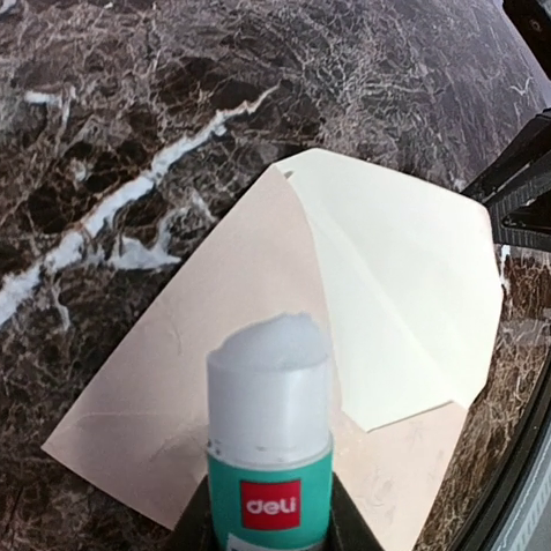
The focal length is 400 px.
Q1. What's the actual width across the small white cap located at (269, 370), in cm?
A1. About 2.0 centimeters.

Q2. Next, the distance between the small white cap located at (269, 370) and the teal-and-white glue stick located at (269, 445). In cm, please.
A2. About 1.2 centimeters.

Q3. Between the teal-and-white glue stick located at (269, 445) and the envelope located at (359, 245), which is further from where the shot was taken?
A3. The envelope.

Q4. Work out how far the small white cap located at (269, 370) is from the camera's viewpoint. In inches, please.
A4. About 2.3 inches.

